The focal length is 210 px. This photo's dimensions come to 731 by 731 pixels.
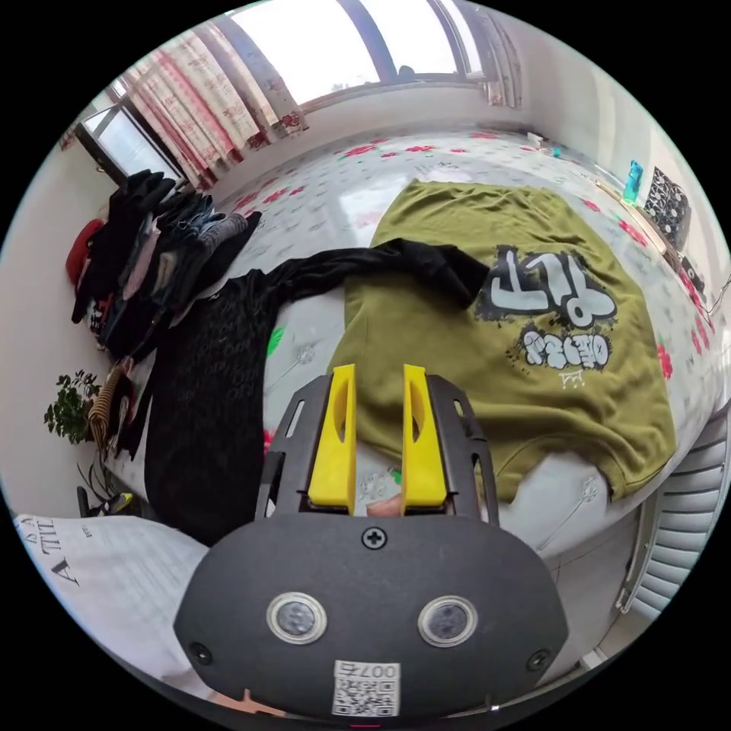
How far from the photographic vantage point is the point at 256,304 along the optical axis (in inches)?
18.53

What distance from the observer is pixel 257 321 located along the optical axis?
444 mm

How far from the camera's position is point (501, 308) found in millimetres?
295

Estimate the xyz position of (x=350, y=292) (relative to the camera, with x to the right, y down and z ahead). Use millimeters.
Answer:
(-29, -147, 385)

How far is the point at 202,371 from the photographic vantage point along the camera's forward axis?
461 millimetres

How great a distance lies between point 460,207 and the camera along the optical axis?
42.6 centimetres

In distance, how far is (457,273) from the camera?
0.304 metres

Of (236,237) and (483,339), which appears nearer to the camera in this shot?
(483,339)

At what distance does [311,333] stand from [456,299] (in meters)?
0.266

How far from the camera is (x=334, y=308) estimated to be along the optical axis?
401 mm

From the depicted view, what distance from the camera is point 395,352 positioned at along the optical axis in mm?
313

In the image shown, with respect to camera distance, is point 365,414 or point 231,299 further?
point 231,299

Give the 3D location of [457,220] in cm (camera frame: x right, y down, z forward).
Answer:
(22.0, -36.1, 41.1)

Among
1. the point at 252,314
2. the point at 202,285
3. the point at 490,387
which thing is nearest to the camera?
the point at 490,387

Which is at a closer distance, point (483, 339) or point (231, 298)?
point (483, 339)

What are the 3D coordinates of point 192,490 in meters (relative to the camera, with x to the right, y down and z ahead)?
(-0.390, 0.269, 0.339)

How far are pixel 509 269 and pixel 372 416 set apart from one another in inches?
13.52

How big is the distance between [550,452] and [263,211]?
1.316 m

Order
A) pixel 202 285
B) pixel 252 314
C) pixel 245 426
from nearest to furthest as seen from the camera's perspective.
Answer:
pixel 245 426, pixel 252 314, pixel 202 285

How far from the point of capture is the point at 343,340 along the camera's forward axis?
0.327 meters

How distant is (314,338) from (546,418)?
15.34 inches

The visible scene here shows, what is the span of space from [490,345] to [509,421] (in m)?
0.116

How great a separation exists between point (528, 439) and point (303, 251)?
2.096 feet
